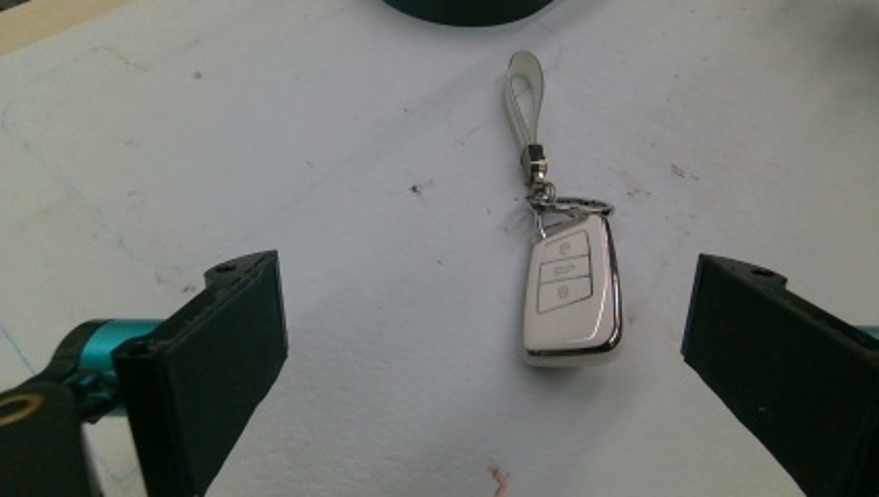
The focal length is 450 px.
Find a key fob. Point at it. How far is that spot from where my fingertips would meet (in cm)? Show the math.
Where the fingertips would meet: at (478, 278), depth: about 11.4 cm
Key fob: at (573, 332), depth: about 17.2 cm
Forward = object depth - fingertip depth = 17.2 - 11.4 = 5.8 cm
Right of the fingertips: about 4.1 cm
Down from the fingertips: about 2.5 cm
Straight-line distance = sqrt(forward^2 + right^2 + down^2) = sqrt(5.8^2 + 4.1^2 + 2.5^2) = 7.5 cm
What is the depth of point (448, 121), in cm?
25.8
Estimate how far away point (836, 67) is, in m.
0.306
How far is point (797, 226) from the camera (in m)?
0.234
